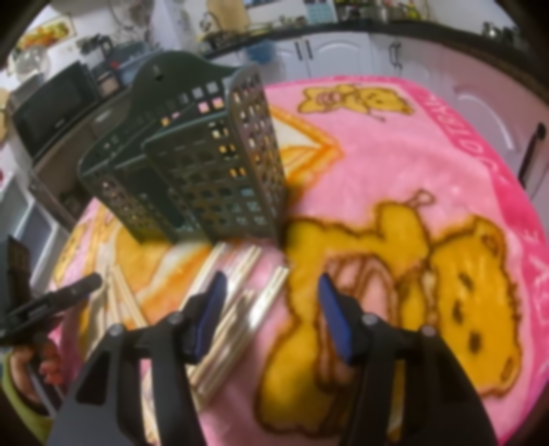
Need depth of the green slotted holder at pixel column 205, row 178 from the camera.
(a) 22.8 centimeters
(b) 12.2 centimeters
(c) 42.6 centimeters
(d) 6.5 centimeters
b
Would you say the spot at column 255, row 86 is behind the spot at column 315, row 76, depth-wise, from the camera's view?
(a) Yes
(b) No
b
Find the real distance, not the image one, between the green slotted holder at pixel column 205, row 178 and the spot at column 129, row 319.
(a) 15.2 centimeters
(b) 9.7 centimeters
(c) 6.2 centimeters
a
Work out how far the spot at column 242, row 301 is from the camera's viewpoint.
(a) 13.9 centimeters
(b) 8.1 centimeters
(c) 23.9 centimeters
a
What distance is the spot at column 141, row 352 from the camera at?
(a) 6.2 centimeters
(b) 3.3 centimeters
a
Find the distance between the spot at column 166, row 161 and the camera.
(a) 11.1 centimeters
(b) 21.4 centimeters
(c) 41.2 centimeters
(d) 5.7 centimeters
a
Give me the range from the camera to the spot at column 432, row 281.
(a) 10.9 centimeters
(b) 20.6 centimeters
a
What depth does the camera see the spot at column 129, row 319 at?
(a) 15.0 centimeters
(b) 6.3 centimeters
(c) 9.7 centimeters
a
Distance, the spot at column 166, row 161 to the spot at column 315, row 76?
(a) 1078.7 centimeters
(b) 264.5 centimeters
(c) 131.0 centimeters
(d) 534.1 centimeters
c
